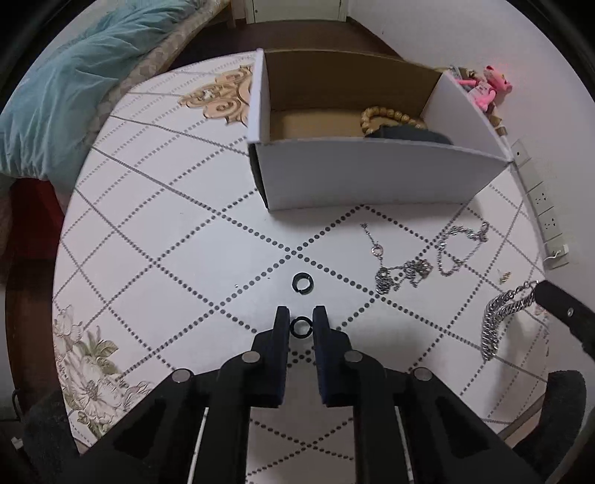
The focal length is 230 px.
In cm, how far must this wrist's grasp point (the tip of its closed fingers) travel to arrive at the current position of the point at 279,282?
2.6

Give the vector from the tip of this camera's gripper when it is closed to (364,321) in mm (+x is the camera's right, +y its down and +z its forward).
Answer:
(43, 10, 10)

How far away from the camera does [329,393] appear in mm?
66

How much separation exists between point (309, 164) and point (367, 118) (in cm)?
12.4

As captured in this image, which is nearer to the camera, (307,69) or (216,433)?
(216,433)

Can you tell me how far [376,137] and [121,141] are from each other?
0.927 ft

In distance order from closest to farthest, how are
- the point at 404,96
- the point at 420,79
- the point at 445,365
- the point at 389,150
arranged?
1. the point at 389,150
2. the point at 445,365
3. the point at 420,79
4. the point at 404,96

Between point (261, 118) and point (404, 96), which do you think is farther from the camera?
point (404, 96)

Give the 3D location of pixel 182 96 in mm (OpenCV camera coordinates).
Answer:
(-149, -199, 212)

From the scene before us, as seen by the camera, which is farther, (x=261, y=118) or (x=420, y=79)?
(x=420, y=79)

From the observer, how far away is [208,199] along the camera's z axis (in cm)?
16.5

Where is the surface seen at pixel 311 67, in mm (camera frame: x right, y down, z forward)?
(11, -160, 149)

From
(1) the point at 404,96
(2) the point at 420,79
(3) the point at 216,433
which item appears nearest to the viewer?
(3) the point at 216,433

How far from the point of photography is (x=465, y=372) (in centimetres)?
12.6

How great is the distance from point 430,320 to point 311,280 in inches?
3.62

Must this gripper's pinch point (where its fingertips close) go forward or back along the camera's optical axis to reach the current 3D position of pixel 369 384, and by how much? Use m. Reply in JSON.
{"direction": "back", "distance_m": 0.066}

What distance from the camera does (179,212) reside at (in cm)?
16.2

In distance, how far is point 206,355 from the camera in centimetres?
13.2

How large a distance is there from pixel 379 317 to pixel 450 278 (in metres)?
0.069

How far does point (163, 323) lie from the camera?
13.6 cm

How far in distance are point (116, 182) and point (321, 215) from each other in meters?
0.212

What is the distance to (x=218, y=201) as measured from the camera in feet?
0.540

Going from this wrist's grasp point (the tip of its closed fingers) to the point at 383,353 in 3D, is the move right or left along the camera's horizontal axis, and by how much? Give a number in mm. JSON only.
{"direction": "right", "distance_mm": 56}

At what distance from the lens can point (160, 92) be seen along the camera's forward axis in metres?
0.220

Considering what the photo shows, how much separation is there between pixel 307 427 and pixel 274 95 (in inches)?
10.60

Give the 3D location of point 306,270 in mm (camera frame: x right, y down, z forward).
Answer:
(5, 11, 150)

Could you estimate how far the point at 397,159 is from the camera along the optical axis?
111 mm
